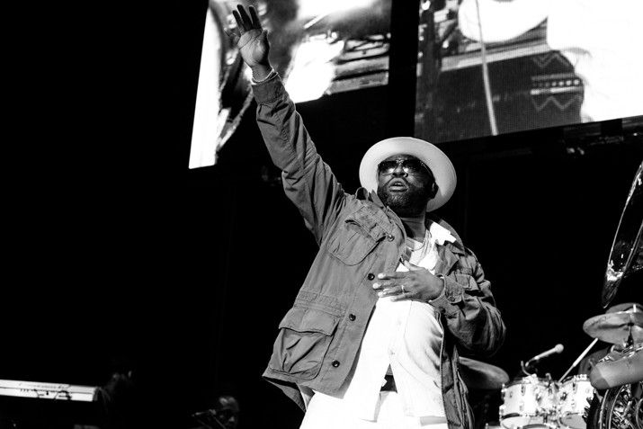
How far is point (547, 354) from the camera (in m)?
5.406
